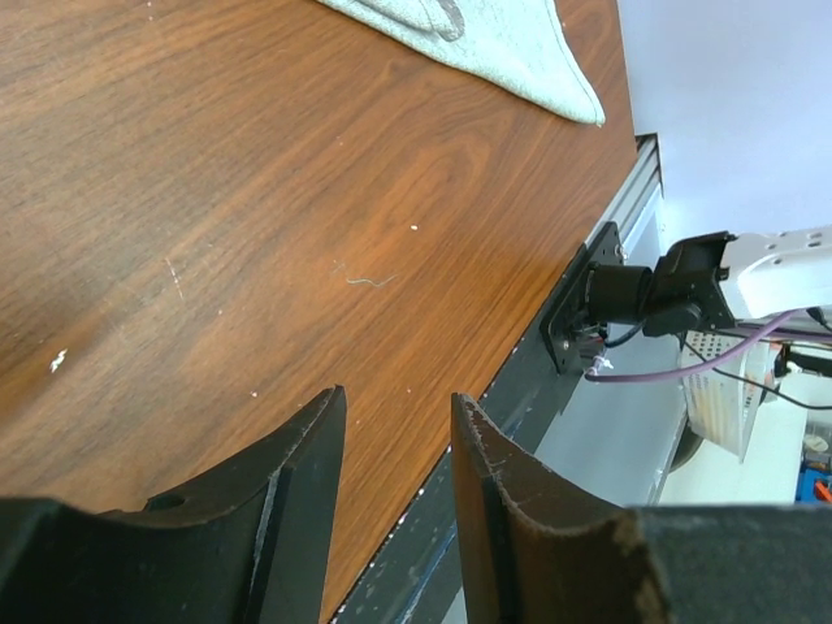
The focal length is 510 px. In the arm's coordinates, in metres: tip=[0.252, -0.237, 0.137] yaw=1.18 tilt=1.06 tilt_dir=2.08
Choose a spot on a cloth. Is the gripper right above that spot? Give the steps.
Cloth: pixel (507, 42)
Where the gripper would land: (196, 351)
Offset right in the image ≈ 0.255 m
Offset up in the image ≈ 0.221 m
Image right, in the arm's axes = (cos(yaw), sin(yaw)) = (cos(1.18), sin(1.18)) = (0.381, 0.925)
Image up, in the arm's axes = (-sin(yaw), cos(yaw)) = (-0.925, 0.381)
Move = offset right · image right + offset up · image up = 0.255 · (0.381, 0.925) + 0.221 · (-0.925, 0.381) = (-0.107, 0.320) m
Goal = tip + move = (0.252, -0.237) + (-0.107, 0.320) = (0.145, 0.083) m
Distance to move = √((-0.107)² + 0.320²) = 0.337 m
Lined up (within 0.02 m)? 0.337 ≥ 0.02, so no
